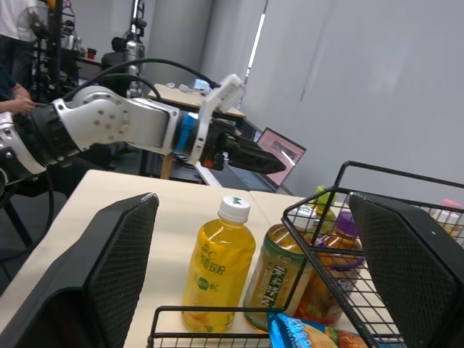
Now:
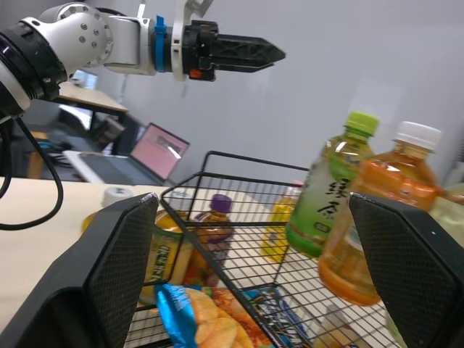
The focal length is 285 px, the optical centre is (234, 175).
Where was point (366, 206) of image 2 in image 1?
on the gripper
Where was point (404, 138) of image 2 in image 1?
out of view
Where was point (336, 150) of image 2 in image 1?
out of view
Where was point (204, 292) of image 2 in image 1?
[328, 335]
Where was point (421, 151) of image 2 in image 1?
out of view
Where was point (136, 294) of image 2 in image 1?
on the gripper
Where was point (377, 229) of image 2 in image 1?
on the gripper
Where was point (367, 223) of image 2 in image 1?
on the gripper
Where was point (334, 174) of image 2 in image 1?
out of view
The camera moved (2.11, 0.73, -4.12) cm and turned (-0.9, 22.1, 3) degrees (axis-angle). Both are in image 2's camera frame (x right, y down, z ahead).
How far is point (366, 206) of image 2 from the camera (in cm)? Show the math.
Same point in image 1: it moves with the camera, so can't triangulate
Depth: about 9.4 cm
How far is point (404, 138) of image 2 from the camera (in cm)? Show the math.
Same point in image 1: out of view, so can't triangulate
Depth: about 20.7 cm
